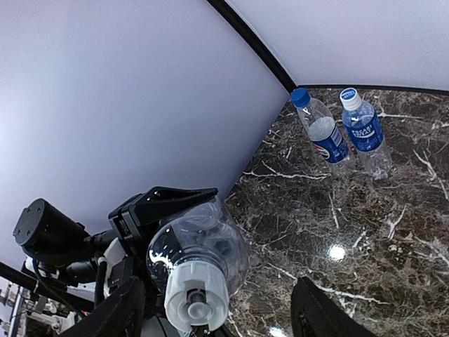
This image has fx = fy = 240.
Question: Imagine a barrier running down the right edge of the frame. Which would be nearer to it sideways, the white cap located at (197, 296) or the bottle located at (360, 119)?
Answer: the bottle

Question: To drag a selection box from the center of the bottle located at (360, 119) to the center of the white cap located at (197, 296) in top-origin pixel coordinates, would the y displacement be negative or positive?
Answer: positive

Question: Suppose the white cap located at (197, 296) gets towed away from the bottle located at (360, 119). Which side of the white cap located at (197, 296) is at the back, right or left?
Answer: right

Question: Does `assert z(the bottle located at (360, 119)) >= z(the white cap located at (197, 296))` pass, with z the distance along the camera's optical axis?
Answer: yes

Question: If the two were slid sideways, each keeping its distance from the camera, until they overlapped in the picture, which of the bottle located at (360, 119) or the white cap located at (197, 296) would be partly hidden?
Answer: the bottle

